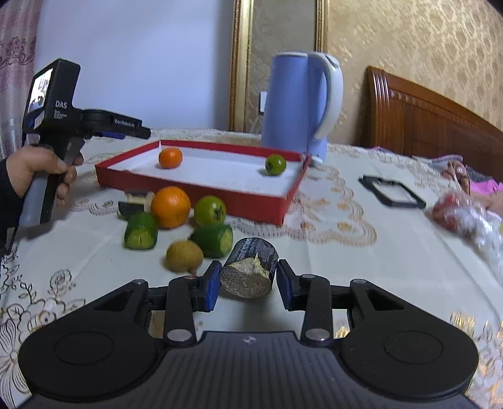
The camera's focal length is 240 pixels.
Is the green round fruit at (275,162) more than 2 centimetres wide from edge to edge? Format: JSON
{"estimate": true}

On screen, must the blue kettle at (304,94) move down or up to reach the red-rimmed tray at (229,172)? Format: JSON
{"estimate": "down"}

Could you work out how the red-rimmed tray at (229,172) must move to reach the green round fruit at (275,162), in terms of the camera's left/right, up/down and forward/back? Give it in centimeters. Use signs: + is left and down and forward. Format: JSON
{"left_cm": -7.5, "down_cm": -1.3, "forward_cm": -2.3}

